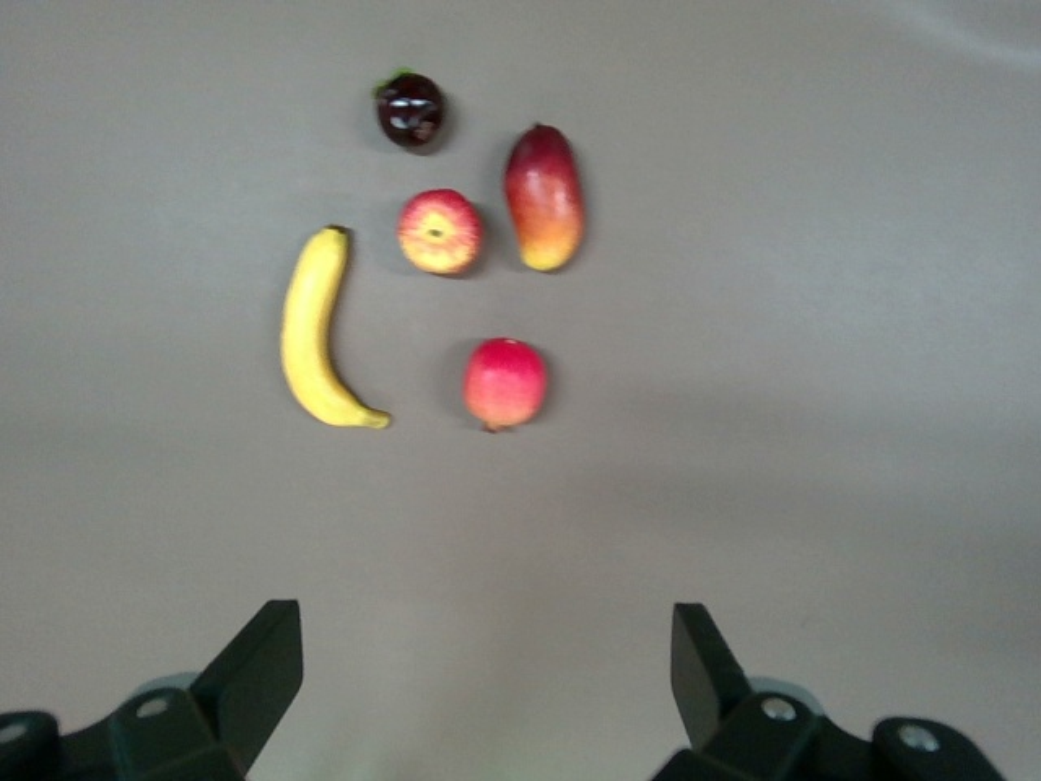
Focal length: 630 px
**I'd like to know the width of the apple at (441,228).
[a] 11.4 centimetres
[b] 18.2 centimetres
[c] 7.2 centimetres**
c

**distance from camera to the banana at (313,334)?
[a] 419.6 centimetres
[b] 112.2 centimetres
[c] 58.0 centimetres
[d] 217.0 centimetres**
c

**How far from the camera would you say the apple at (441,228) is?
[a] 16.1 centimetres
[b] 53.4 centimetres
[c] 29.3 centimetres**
b

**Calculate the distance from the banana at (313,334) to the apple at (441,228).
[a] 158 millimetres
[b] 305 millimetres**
a

